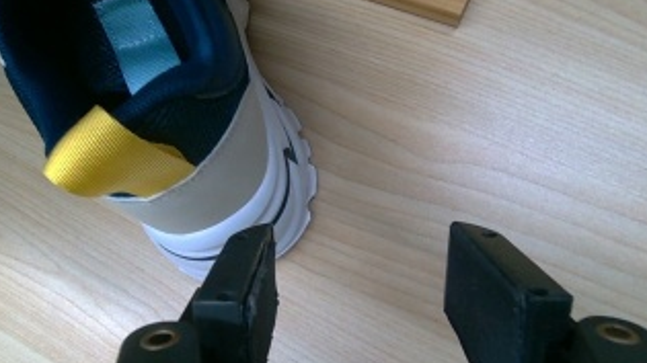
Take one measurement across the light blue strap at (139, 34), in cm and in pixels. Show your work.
Physical span ~ 1.9 cm
Edges: (113, 48), (161, 24)
Span in pixels = sqrt((161 - 113)**2 + (48 - 24)**2) = 54 px
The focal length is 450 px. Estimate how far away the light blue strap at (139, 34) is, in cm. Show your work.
Depth = focal length * physical span / span in pixels = 450 * 1.9 / 54 = 15.8 cm
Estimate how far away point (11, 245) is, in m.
0.224
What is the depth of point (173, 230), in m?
0.163
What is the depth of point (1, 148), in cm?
23.6
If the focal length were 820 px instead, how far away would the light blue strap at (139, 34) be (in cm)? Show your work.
Depth = focal length * physical span / span in pixels = 820 * 1.9 / 54 = 28.9 cm
